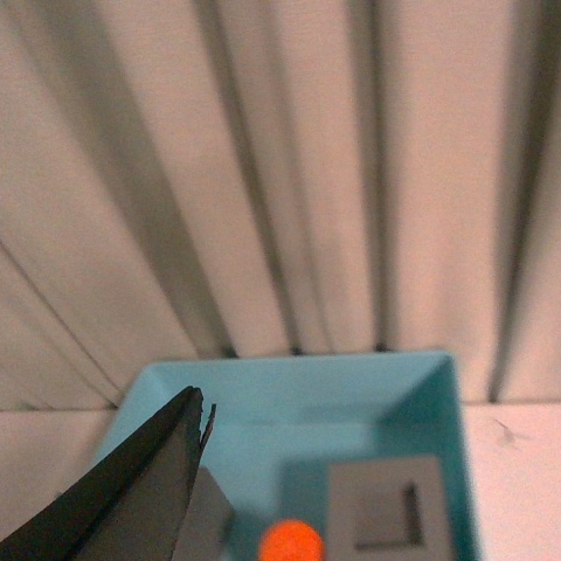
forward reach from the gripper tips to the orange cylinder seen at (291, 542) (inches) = 4.7
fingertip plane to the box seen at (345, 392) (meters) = 0.275
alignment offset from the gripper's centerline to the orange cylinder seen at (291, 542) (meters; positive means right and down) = [-0.039, 0.257]
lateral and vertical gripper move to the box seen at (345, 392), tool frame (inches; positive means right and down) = [0.1, 10.1]
